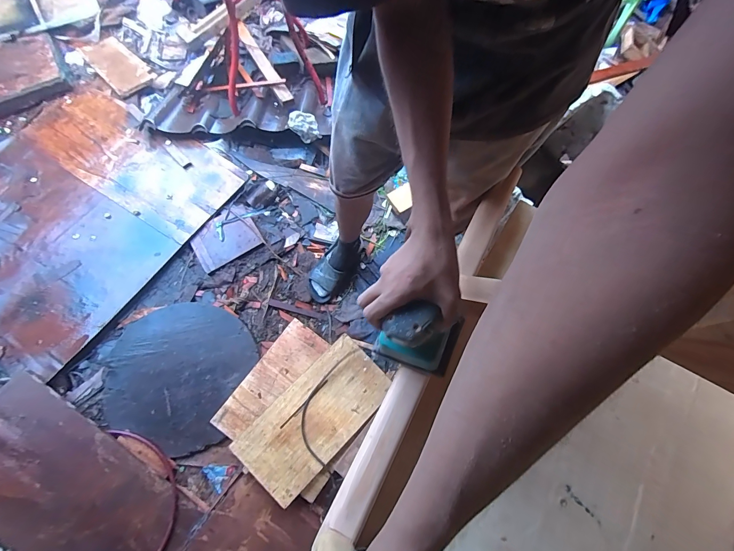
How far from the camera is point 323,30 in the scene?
146.3 cm

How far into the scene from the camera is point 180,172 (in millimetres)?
1312

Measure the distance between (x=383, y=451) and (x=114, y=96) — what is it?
1851mm

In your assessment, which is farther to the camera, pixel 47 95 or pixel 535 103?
pixel 47 95

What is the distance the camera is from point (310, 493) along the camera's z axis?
40.66 inches

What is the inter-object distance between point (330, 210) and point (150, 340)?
75.2 cm

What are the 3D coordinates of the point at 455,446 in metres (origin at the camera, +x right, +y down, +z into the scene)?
(0.046, 0.088, 0.176)

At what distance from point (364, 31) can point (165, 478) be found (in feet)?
3.995

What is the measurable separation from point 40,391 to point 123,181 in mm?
747

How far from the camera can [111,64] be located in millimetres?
1661

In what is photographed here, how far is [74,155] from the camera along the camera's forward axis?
1339 mm

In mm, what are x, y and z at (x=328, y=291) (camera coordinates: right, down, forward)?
(-135, 56, 1207)

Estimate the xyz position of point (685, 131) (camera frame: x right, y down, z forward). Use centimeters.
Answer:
(10.7, -4.9, 11.5)

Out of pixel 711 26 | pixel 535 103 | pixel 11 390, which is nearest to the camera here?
pixel 711 26

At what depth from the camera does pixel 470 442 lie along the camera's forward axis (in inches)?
6.65

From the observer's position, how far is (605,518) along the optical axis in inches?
19.12

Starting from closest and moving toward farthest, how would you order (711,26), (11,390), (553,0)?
1. (711,26)
2. (553,0)
3. (11,390)

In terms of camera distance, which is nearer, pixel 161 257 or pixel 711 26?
pixel 711 26

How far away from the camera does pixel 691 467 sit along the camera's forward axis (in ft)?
1.730

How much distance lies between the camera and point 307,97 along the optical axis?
1386 mm

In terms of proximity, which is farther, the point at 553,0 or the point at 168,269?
the point at 168,269

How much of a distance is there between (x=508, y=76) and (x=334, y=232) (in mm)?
927

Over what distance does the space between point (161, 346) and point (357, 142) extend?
0.937m
